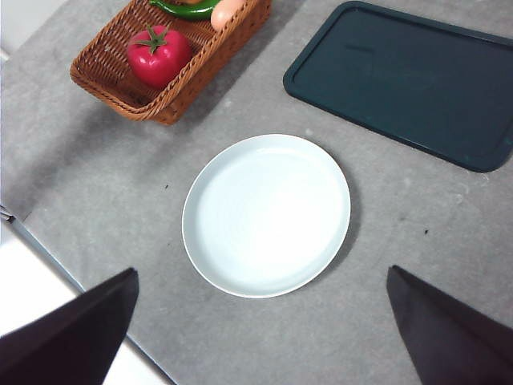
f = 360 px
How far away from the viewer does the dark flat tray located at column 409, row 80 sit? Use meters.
0.416 m

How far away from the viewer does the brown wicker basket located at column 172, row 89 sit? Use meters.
0.436 m

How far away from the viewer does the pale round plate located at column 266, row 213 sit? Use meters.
0.397 m

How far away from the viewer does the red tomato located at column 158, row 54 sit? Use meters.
0.460 m

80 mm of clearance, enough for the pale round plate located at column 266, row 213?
nope

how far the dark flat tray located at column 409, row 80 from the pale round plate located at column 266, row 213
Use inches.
8.8 in

